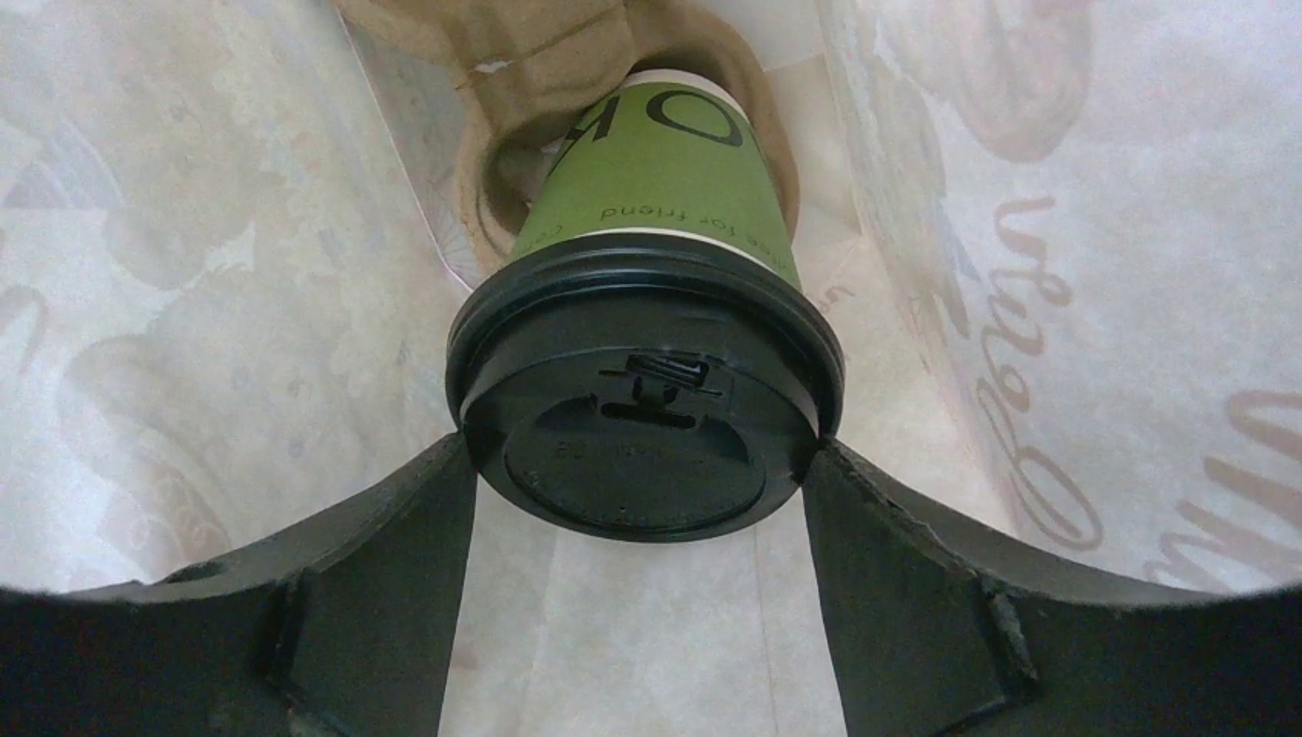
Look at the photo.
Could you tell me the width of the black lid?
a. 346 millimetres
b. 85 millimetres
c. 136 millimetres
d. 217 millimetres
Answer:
b
